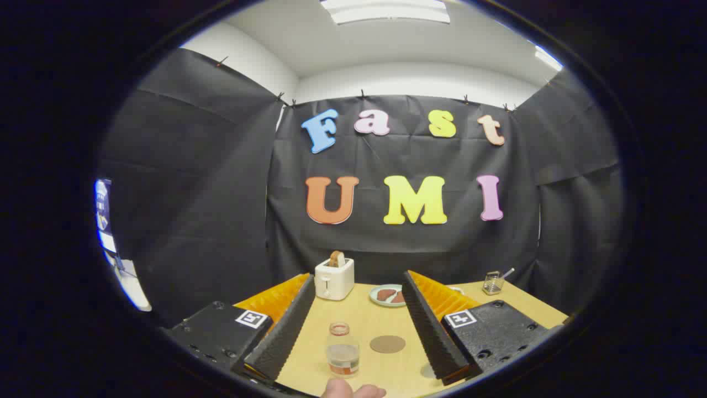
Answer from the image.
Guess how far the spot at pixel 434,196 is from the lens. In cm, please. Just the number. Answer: 86.6
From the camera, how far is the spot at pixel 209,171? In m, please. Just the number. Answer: 0.700
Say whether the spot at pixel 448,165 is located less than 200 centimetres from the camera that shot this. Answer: Yes.
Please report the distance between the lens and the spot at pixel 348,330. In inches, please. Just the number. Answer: 15.3
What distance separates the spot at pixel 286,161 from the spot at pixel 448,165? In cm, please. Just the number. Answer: 94.8
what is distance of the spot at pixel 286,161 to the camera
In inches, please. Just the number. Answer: 40.3
